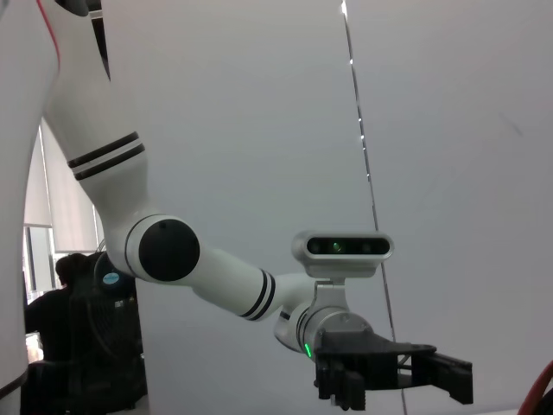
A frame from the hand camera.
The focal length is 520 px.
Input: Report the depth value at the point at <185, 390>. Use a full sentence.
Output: The depth of the point at <185, 390> is 71.8 cm.
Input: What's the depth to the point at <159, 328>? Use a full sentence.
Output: The distance from the camera to the point at <159, 328> comes out to 72.5 cm.
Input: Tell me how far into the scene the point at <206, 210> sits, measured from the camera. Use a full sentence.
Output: The depth of the point at <206, 210> is 74.0 cm.
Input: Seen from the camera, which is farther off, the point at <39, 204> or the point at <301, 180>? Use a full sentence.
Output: Comparing how far the point at <39, 204> and the point at <301, 180> are from the camera, the farther is the point at <39, 204>.
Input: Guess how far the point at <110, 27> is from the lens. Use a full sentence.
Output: Relative to the camera, the point at <110, 27> sits at a depth of 76.1 cm.
